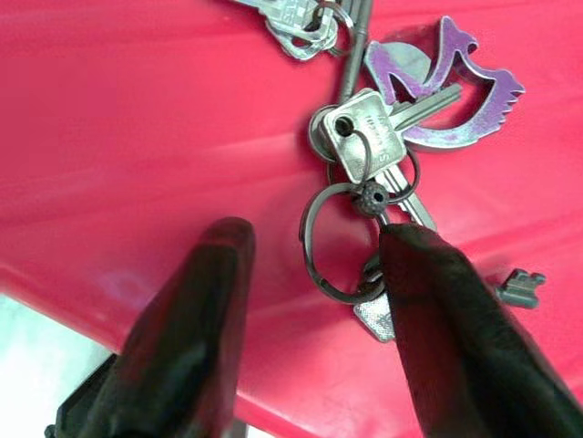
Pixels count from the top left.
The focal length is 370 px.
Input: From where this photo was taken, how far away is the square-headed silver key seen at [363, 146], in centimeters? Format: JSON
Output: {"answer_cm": 10.4}
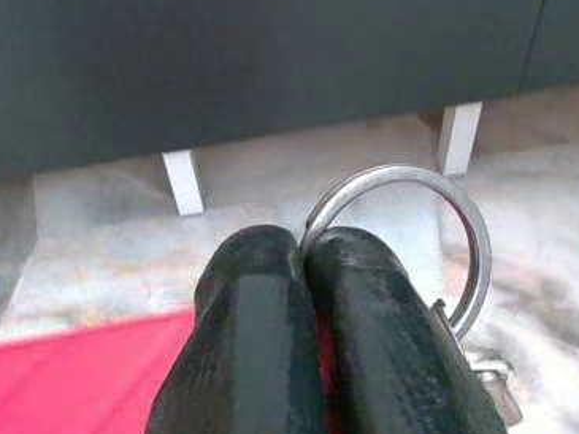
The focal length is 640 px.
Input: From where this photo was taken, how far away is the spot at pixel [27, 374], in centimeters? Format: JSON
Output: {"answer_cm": 31.1}
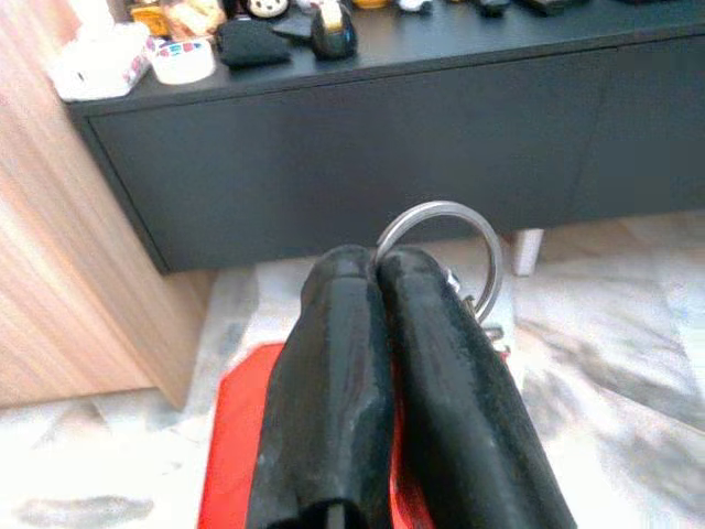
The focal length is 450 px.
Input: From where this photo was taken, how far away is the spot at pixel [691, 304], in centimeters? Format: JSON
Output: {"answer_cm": 92.4}
